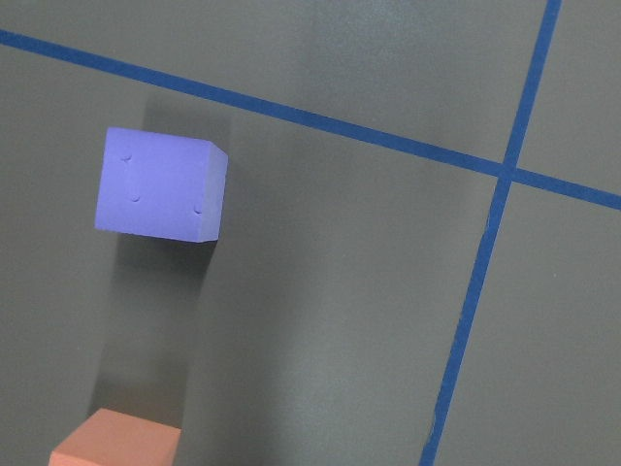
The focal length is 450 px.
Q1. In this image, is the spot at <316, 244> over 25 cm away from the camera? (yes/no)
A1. yes

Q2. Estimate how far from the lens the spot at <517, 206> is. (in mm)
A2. around 325 mm

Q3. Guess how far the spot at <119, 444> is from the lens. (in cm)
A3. around 28.9 cm

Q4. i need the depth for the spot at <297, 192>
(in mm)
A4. around 323 mm

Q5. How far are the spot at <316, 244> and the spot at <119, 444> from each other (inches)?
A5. around 7.3 in

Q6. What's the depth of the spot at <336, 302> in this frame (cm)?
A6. around 32.5 cm

